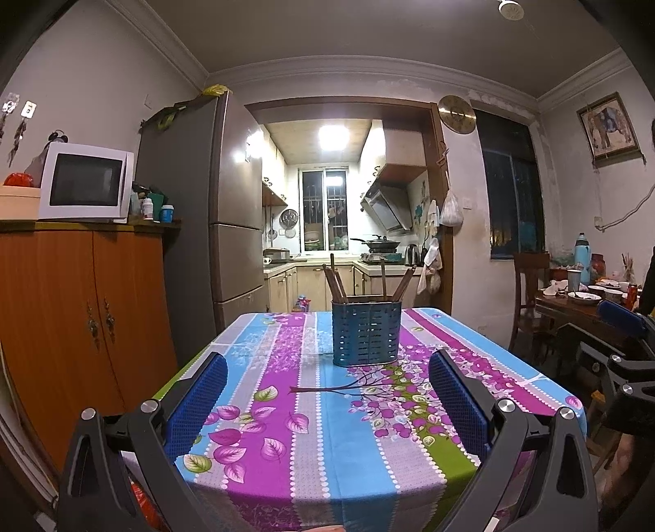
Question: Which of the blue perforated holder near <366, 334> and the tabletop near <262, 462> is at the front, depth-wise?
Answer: The tabletop is closest.

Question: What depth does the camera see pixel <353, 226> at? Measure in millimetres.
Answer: The camera is 3825 millimetres from pixel <353, 226>.

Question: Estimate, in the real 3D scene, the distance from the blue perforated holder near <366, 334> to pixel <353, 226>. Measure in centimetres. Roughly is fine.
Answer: It comes to 347 centimetres.

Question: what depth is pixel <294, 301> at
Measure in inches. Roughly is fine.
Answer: Roughly 120 inches from the viewpoint.

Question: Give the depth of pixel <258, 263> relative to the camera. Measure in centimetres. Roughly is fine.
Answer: Close to 145 centimetres.

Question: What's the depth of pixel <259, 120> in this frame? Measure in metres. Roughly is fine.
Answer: Around 1.74 metres.

